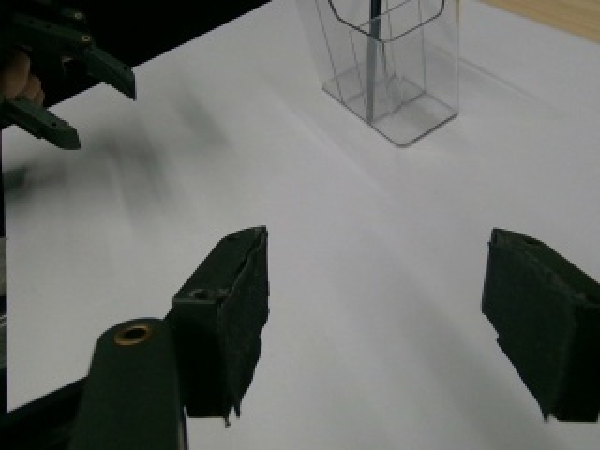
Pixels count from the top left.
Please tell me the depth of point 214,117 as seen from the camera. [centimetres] 41.0 centimetres
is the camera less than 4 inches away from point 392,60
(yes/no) no
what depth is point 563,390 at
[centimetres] 6.7 centimetres
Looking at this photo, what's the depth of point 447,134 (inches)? 11.9 inches
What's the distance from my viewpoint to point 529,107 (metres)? 0.296 metres
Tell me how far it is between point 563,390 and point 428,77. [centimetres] 24.8 centimetres
